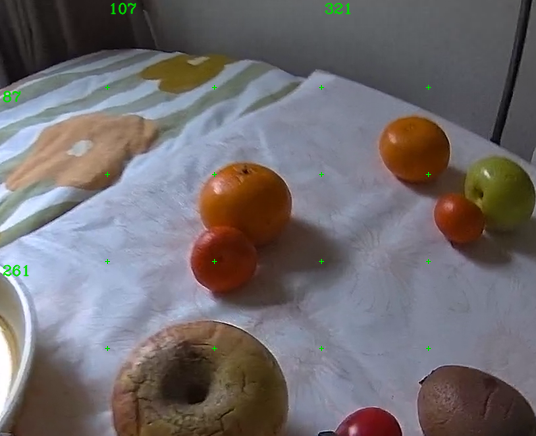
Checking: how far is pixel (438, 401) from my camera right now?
about 8.0in

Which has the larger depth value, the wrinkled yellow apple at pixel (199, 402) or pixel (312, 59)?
pixel (312, 59)

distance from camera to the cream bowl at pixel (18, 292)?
about 9.8in

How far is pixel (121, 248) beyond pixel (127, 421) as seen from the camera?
about 6.3in

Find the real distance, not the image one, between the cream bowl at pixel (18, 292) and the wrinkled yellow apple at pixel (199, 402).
about 5.5in

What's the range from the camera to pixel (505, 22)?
about 30.8in

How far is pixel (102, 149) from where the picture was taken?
about 32.9in

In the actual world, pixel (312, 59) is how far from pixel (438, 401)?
about 42.2in

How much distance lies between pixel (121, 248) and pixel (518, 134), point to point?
about 33.0in

